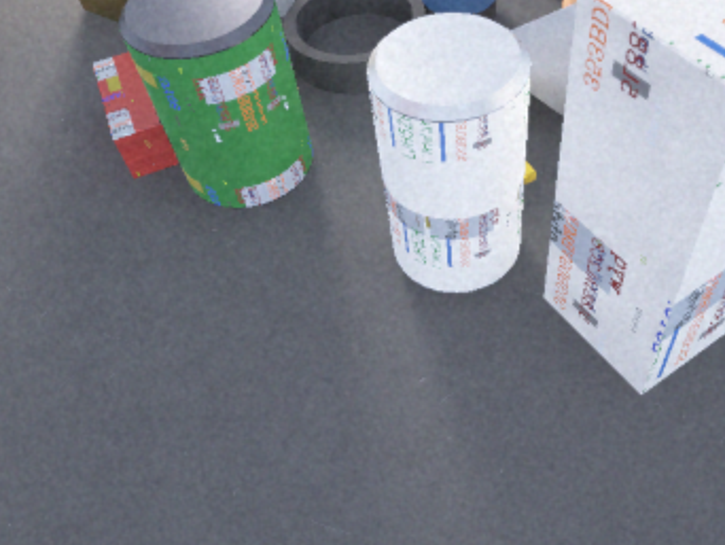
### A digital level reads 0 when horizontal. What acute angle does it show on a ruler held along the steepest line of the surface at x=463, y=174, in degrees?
about 90 deg

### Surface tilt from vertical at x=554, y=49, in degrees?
about 40 deg

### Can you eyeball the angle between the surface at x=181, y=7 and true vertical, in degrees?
about 90 deg

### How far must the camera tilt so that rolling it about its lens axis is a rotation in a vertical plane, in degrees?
about 53 deg

